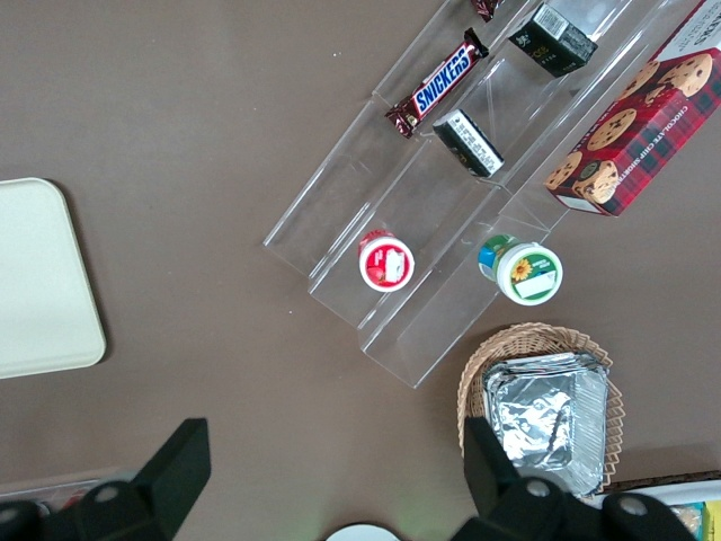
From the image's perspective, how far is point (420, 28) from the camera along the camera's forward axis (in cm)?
54.9

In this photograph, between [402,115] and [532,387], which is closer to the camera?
[402,115]

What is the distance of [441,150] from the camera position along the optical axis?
57.9 cm

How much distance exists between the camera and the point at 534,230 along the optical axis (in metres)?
0.48

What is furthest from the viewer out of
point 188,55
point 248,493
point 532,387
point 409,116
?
point 248,493

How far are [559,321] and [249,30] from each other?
562 mm

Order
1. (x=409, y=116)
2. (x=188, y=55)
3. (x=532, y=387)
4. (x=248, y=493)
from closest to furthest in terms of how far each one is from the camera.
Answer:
1. (x=409, y=116)
2. (x=188, y=55)
3. (x=532, y=387)
4. (x=248, y=493)

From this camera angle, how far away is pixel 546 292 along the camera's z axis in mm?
379

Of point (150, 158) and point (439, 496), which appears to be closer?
point (150, 158)

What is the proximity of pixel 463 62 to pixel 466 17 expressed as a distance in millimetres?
117

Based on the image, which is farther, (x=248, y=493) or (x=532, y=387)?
(x=248, y=493)

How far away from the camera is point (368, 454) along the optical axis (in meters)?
0.68

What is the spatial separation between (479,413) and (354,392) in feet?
0.59

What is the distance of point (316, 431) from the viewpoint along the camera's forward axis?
663mm

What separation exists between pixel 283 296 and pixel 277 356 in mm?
89

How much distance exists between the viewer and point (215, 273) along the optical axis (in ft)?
1.98

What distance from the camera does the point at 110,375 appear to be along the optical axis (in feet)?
2.07

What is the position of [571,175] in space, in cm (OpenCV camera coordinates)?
(18.2, -8.2, 40.1)

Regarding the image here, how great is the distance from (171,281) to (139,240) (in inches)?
2.61

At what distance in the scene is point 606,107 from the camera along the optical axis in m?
0.53

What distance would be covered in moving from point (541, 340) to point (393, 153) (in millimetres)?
329

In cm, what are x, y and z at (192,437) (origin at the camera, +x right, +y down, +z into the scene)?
(-4.8, 4.7, 12.4)

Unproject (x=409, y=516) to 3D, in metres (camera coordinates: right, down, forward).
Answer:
(0.066, 0.392, 0.706)
